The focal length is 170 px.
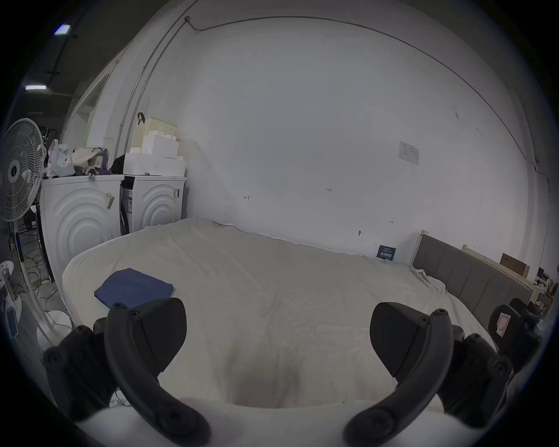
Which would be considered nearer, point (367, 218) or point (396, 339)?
point (396, 339)

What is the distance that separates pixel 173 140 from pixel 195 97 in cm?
68.5

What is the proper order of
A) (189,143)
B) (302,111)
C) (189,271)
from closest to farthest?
(189,271)
(302,111)
(189,143)

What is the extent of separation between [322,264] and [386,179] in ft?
2.971

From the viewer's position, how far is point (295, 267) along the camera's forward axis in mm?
832

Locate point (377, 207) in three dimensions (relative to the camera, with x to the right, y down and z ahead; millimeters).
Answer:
(799, -134, 1202)

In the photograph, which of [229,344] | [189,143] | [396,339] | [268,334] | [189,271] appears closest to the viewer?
[396,339]

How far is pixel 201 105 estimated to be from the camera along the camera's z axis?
1.272m

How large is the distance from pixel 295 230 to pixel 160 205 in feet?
3.637

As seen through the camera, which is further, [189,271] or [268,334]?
[189,271]

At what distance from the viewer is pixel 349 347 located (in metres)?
0.364

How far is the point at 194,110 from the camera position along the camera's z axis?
129.2cm

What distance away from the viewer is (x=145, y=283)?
41.3 centimetres

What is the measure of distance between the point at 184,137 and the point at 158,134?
529mm

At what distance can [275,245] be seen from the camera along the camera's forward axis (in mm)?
1083

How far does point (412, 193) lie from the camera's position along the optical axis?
112.1 centimetres

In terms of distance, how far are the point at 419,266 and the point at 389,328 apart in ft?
4.809

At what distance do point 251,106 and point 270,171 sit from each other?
2.125ft

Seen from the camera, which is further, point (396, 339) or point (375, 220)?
point (375, 220)

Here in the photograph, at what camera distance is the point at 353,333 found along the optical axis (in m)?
0.419

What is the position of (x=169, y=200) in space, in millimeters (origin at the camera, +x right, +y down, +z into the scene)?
(-907, -196, 1153)

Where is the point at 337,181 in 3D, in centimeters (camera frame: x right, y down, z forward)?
(45.3, -33.8, 122.5)

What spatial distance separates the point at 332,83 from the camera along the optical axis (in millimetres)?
1057
